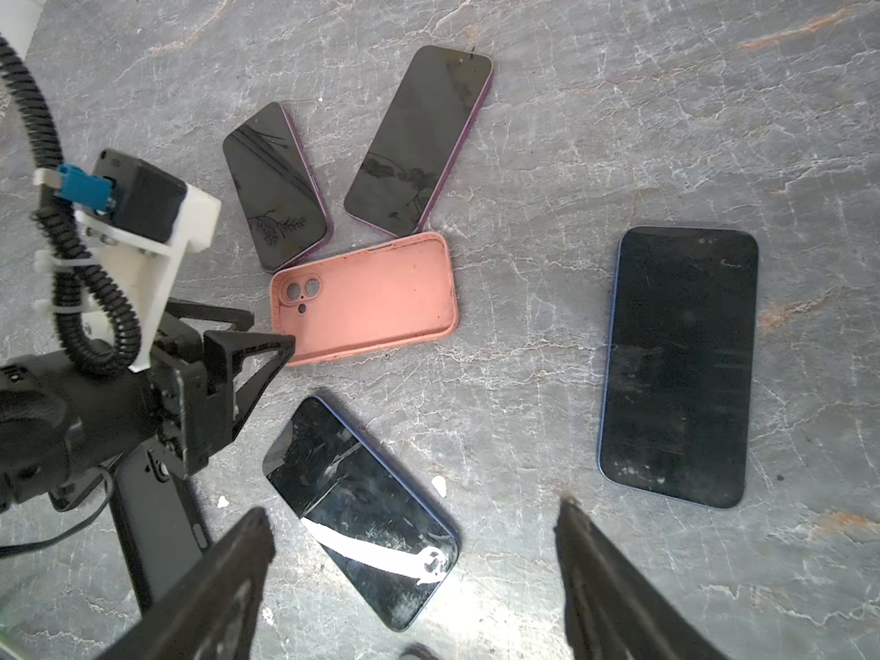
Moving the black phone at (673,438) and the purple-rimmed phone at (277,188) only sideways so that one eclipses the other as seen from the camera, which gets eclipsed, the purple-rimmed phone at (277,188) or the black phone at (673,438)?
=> The purple-rimmed phone
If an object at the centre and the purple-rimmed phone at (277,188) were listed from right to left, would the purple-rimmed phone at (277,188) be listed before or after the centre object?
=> After
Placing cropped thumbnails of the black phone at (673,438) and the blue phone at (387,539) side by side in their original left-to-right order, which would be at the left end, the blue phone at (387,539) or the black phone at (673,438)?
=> The blue phone
